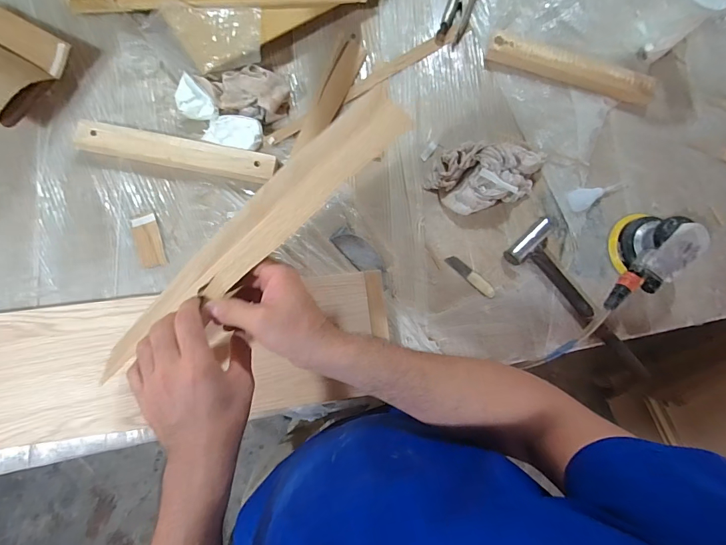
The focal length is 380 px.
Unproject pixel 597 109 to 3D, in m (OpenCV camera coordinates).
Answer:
(0.417, -0.289, 0.673)

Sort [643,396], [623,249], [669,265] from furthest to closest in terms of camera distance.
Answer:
[643,396]
[623,249]
[669,265]

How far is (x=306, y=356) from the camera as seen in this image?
35.5 centimetres

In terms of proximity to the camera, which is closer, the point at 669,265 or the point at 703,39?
the point at 669,265

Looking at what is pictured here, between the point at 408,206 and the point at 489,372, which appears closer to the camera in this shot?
the point at 489,372

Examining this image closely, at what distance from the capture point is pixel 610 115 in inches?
26.80

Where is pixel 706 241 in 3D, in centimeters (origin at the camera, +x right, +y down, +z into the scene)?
(49.2, -4.4, 54.2)

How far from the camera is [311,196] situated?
14.10 inches

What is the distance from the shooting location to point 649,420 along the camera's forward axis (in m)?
1.21

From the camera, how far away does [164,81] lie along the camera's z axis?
0.61 metres

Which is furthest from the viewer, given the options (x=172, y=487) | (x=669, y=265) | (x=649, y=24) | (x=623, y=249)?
(x=649, y=24)

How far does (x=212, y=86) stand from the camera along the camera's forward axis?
1.921ft

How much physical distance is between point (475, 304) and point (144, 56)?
66.7cm

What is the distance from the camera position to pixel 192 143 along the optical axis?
22.82 inches

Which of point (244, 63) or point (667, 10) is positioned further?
point (667, 10)

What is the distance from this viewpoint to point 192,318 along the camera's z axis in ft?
1.17

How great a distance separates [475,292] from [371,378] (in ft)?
1.00

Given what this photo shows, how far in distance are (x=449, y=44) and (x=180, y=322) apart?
645mm

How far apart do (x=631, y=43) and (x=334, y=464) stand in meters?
0.87

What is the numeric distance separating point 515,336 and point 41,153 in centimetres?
78.4

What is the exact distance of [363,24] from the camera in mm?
665

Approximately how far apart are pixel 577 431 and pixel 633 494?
0.07 meters

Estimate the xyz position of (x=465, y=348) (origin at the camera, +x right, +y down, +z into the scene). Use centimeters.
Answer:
(16.0, 11.9, 59.2)
